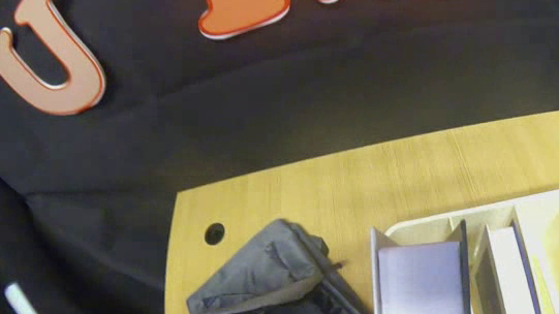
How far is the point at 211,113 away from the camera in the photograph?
0.574 meters

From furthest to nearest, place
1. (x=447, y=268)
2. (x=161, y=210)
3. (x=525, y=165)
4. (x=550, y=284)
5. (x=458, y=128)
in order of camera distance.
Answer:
(x=161, y=210) → (x=458, y=128) → (x=525, y=165) → (x=550, y=284) → (x=447, y=268)

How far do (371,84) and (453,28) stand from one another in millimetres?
164

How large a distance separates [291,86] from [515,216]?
386 millimetres

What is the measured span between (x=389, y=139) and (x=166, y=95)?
0.452m

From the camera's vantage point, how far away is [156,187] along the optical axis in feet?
2.693

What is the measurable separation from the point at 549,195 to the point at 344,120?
381 millimetres

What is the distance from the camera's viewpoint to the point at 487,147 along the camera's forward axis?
1.869 ft

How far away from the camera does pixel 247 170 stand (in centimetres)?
76.9

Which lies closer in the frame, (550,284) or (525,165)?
(550,284)

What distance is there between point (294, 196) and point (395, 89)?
1.075ft

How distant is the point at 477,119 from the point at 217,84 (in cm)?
50.6

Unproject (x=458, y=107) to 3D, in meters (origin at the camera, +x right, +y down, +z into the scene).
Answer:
(0.324, -0.112, 0.545)

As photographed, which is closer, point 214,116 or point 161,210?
point 214,116

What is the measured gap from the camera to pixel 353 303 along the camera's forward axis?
451 mm

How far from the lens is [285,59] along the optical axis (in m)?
0.458

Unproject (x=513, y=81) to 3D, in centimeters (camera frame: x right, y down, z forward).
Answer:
(39.1, -16.8, 46.1)

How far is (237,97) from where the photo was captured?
538 millimetres

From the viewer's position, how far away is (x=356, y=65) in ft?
1.523

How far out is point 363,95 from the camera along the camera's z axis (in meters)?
0.528

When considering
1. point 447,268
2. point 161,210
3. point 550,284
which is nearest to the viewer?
point 447,268

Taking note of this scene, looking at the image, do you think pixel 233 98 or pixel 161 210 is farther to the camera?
pixel 161 210

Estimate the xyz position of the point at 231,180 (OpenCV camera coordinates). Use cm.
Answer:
(-12.0, 6.1, 81.6)
